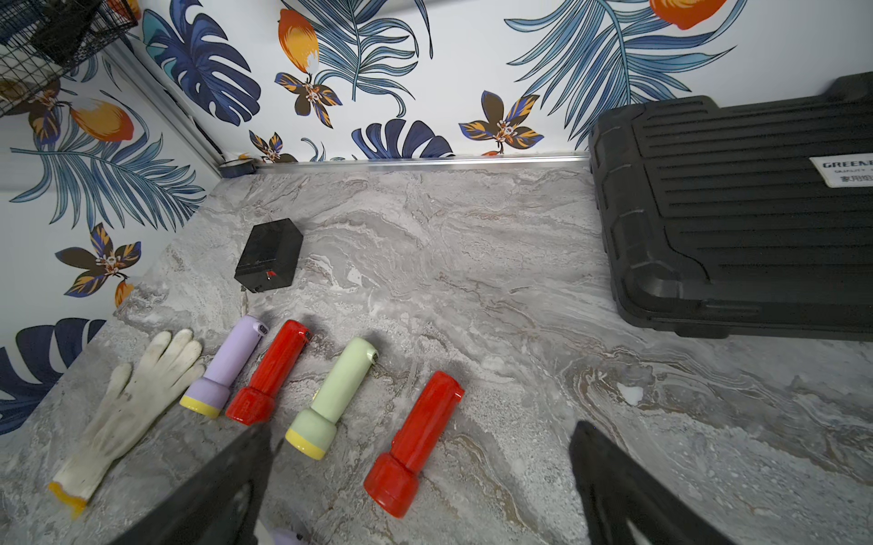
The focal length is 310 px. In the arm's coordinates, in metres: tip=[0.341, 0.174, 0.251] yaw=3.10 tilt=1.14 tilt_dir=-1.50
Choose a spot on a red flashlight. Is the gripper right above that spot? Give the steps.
Red flashlight: at (392, 479)
Spot straight below the gripper: (484, 495)
Error right in the picture ≈ -0.076 m
Error up in the picture ≈ 0.008 m
Picture right, in the arm's axes = (cos(yaw), sin(yaw)) = (cos(3.10), sin(3.10)) = (-0.999, 0.042)
Picture up, in the arm's axes = (-sin(yaw), cos(yaw)) = (-0.042, -0.999)
Move = error right × picture right + error up × picture up = -0.076 × (-0.999, 0.042) + 0.008 × (-0.042, -0.999) = (0.076, -0.011) m
New position = tip + move = (0.341, 0.174) + (0.076, -0.011) = (0.417, 0.163) m
Distance to move = √(0.076² + (-0.011)²) = 0.077 m
Lined up (within 0.02 m)? 0.077 ≥ 0.02, so no
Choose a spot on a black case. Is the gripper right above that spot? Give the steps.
Black case: at (738, 246)
Spot straight below the gripper: (484, 495)
Error right in the picture ≈ 0.243 m
Error up in the picture ≈ 0.160 m
Picture right, in the arm's axes = (cos(yaw), sin(yaw)) = (cos(3.10), sin(3.10)) = (-0.999, 0.042)
Picture up, in the arm's axes = (-sin(yaw), cos(yaw)) = (-0.042, -0.999)
Move = error right × picture right + error up × picture up = 0.243 × (-0.999, 0.042) + 0.160 × (-0.042, -0.999) = (-0.249, -0.150) m
New position = tip + move = (0.341, 0.174) + (-0.249, -0.150) = (0.092, 0.024) m
Distance to move = √((-0.249)² + (-0.150)²) = 0.291 m
Lined up (within 0.02 m)? 0.291 ≥ 0.02, so no
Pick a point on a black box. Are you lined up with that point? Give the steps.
Black box: at (271, 252)
Spot straight below the gripper: (484, 495)
Error right in the picture ≈ -0.286 m
Error up in the picture ≈ 0.280 m
Picture right, in the arm's axes = (cos(yaw), sin(yaw)) = (cos(3.10), sin(3.10)) = (-0.999, 0.042)
Picture up, in the arm's axes = (-sin(yaw), cos(yaw)) = (-0.042, -0.999)
Move = error right × picture right + error up × picture up = -0.286 × (-0.999, 0.042) + 0.280 × (-0.042, -0.999) = (0.274, -0.292) m
New position = tip + move = (0.341, 0.174) + (0.274, -0.292) = (0.615, -0.118) m
Distance to move = √(0.274² + (-0.292)²) = 0.400 m
Lined up (within 0.02 m)? 0.400 ≥ 0.02, so no
